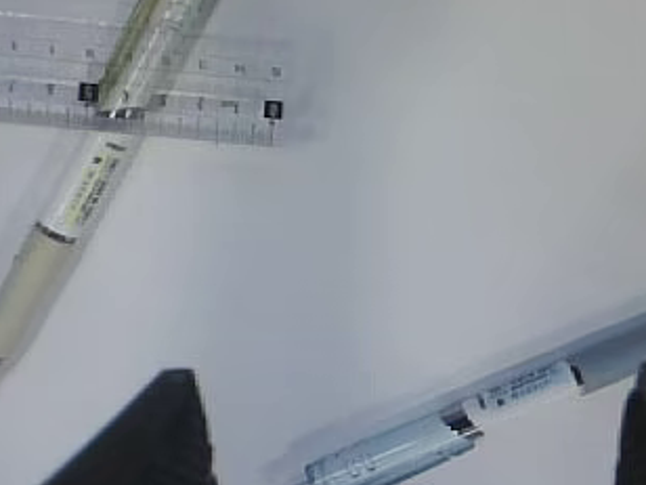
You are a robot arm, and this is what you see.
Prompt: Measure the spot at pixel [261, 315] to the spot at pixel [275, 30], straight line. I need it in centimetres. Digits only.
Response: 8.3

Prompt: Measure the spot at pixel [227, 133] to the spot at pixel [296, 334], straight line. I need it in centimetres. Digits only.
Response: 6.3

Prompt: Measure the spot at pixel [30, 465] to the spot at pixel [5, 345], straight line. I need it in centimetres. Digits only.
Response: 3.9

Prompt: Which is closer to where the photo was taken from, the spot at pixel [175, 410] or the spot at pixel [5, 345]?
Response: spot at pixel [175, 410]

